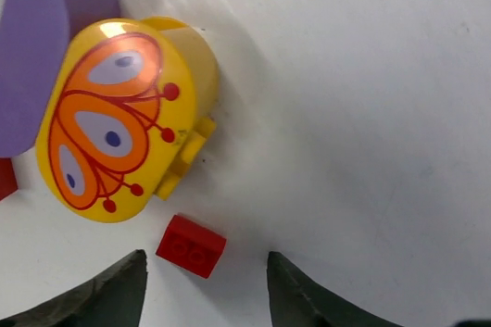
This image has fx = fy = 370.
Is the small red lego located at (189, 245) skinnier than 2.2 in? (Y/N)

Y

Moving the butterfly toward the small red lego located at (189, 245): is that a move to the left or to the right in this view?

right

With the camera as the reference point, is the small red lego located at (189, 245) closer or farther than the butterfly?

farther

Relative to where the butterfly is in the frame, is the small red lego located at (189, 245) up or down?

down

